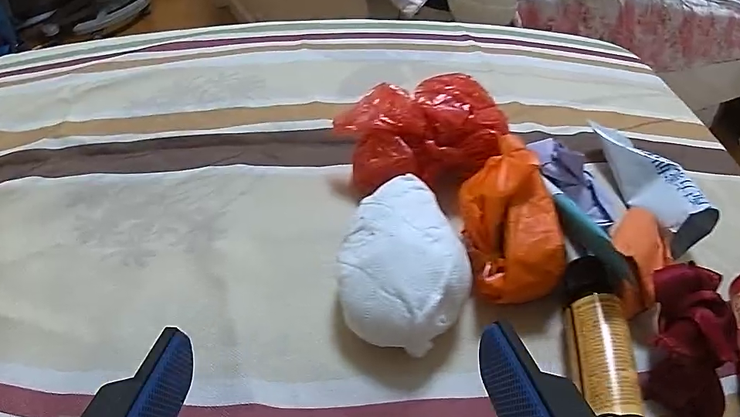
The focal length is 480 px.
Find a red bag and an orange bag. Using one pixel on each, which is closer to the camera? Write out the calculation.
Red bag: at (446, 127), depth ≈ 19.7 cm
Orange bag: at (514, 239), depth ≈ 15.7 cm
Comparison: 15.7 < 19.7
Closer: orange bag
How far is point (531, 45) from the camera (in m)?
0.34
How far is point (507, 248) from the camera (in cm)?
15.8
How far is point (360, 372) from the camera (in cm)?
15.1
